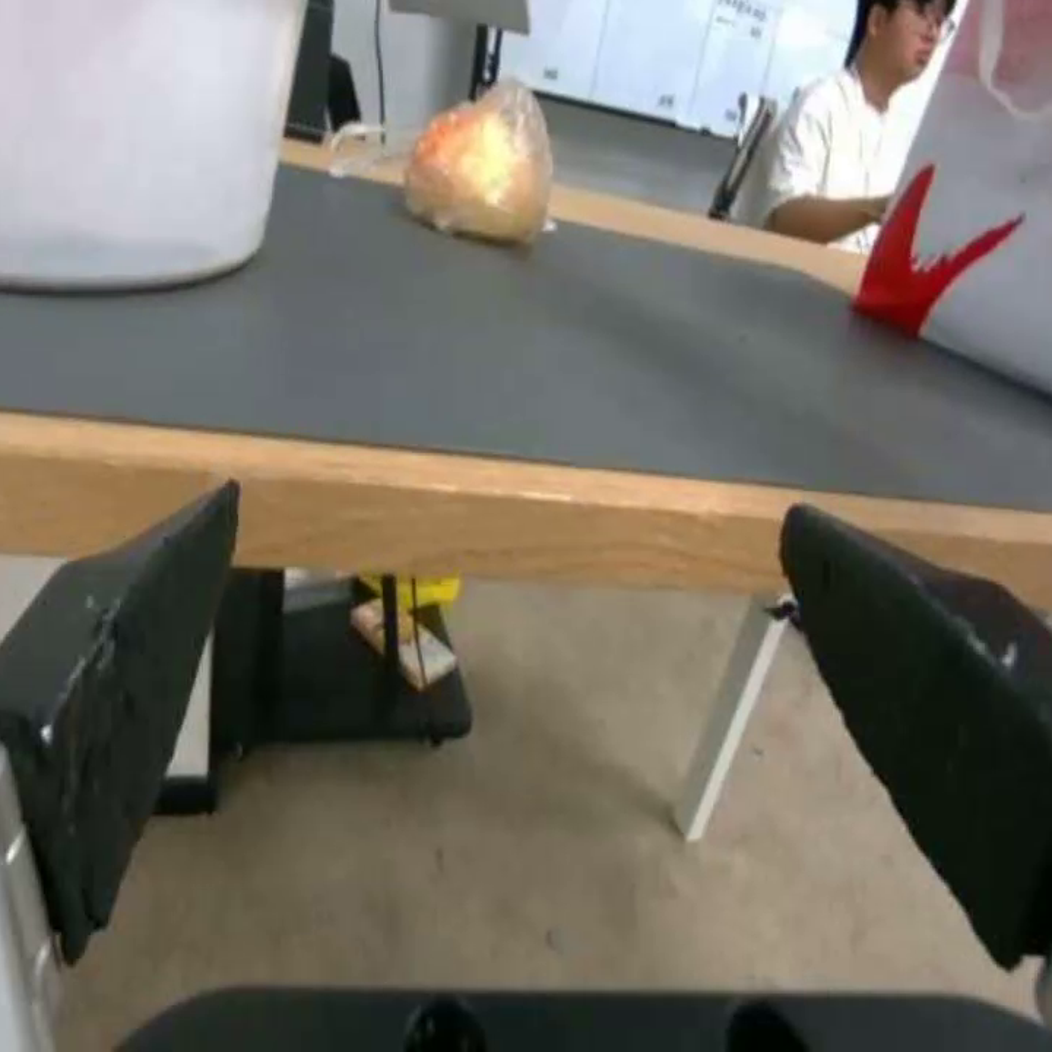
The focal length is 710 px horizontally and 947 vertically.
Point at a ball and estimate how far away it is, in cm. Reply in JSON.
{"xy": [481, 164], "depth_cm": 43.5}
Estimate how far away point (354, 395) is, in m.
0.230
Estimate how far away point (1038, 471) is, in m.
0.326
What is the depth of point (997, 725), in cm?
8.0
